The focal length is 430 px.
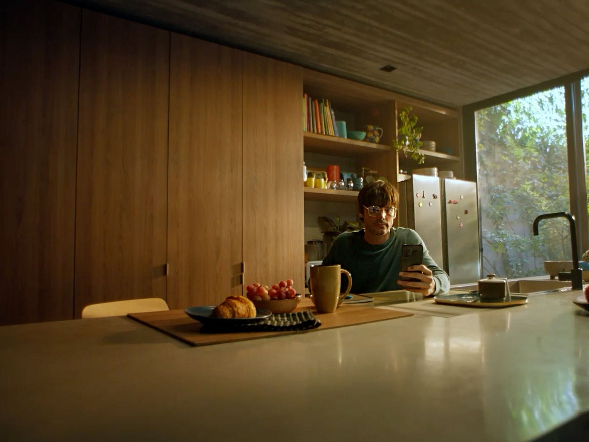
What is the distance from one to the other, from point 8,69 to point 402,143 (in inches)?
113

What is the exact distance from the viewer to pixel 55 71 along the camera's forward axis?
2.46 metres

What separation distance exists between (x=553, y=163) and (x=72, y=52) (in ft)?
12.6

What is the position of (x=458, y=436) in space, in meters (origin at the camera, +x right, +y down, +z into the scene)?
(0.14, 0.19, 0.37)

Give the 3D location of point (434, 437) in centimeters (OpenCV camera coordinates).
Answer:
(12, 19, 37)

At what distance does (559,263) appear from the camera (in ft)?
7.30

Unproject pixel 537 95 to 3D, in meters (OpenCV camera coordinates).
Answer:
(2.28, -1.18, 3.88)

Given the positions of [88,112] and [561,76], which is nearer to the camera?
[88,112]

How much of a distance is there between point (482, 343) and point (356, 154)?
3.48 m

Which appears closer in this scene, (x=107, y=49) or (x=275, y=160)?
(x=107, y=49)

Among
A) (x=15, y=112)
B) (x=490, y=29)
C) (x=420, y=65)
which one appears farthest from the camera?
(x=420, y=65)

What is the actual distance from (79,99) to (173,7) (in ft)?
2.54

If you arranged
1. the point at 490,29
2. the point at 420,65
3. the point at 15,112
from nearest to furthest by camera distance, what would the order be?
the point at 15,112 → the point at 490,29 → the point at 420,65

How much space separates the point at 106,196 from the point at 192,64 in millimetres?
1023

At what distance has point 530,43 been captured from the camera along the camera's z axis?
3005mm

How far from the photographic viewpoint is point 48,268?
7.85ft

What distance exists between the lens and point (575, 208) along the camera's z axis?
11.6 feet

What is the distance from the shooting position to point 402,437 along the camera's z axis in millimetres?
370

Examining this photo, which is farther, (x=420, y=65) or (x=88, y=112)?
(x=420, y=65)

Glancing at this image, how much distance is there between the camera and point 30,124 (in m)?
2.39

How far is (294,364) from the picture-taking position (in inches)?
25.1

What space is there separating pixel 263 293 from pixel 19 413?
2.20ft

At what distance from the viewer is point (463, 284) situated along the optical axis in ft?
12.7
